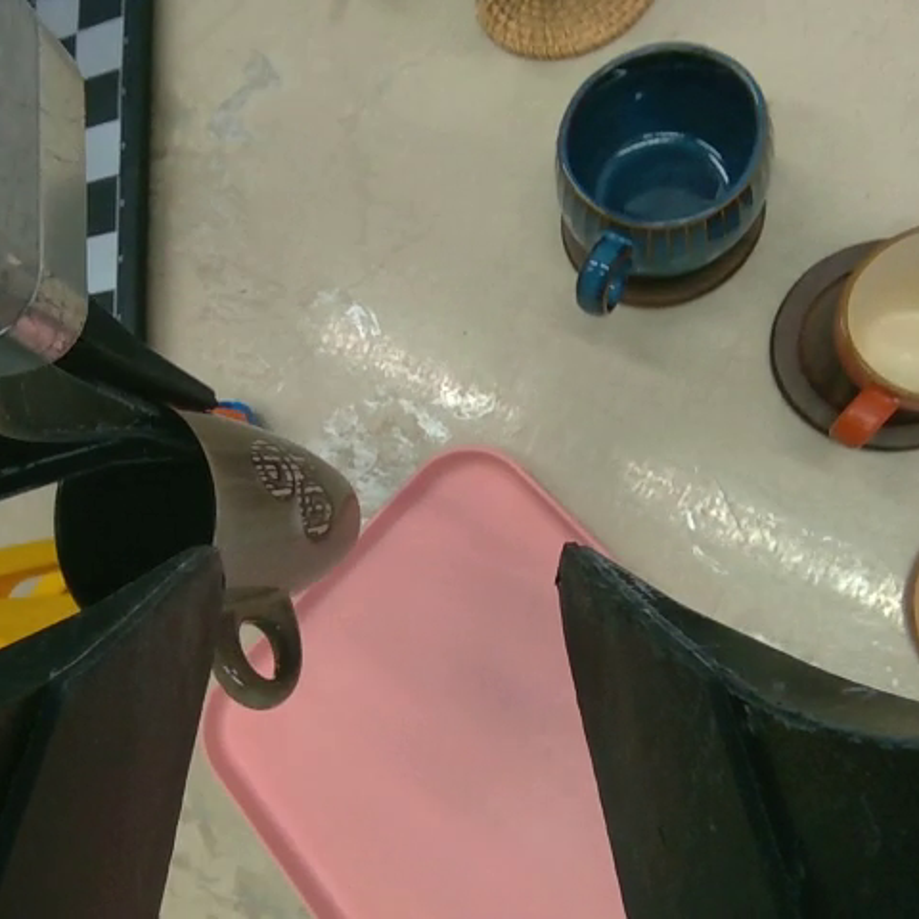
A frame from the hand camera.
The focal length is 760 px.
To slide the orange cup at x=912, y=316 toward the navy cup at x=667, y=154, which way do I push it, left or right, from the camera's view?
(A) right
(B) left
(B)
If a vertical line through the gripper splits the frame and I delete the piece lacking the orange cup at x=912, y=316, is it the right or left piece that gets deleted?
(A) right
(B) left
(B)
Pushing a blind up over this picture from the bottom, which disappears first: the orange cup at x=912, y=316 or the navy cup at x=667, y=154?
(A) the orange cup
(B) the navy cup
(A)
